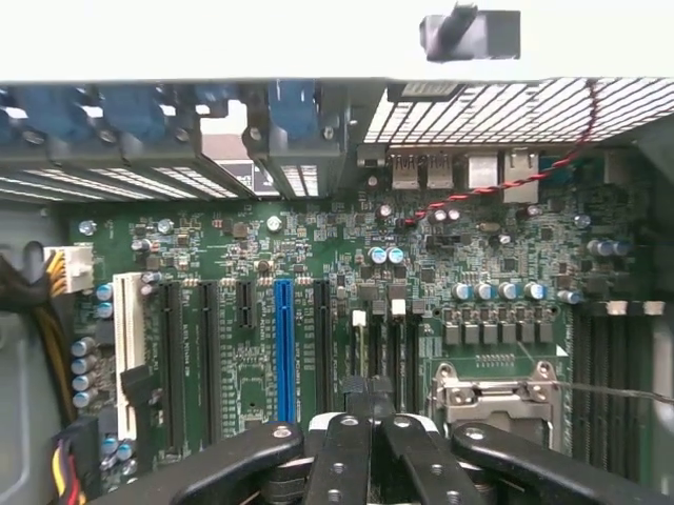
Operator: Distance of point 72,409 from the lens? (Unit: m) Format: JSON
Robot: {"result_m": 0.223}
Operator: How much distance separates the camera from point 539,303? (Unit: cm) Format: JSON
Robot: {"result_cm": 23.2}
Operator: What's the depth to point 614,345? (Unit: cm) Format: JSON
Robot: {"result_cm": 23.1}
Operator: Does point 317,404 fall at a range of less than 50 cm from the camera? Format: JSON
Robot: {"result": true}
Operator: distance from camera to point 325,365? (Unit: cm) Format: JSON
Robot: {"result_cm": 22.6}
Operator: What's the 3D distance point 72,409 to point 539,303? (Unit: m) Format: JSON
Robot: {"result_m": 0.264}
